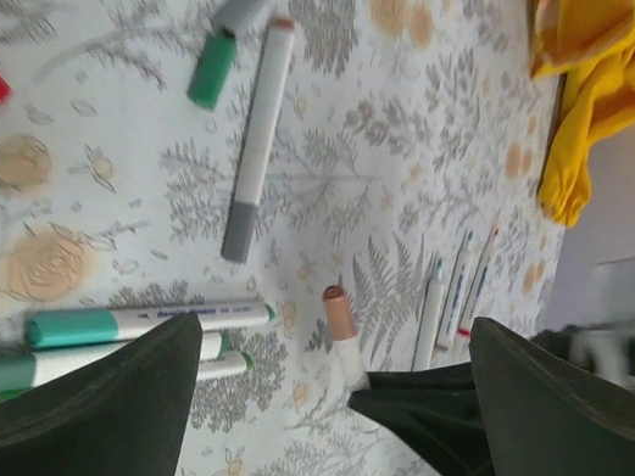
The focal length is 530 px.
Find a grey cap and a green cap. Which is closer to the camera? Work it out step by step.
Grey cap: pixel (244, 211), depth: about 26.5 cm
Green cap: pixel (218, 51), depth: about 22.9 cm
Comparison: 22.9 < 26.5
Closer: green cap
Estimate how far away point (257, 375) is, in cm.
30.3
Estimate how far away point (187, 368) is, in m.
0.14
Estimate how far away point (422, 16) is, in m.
0.36
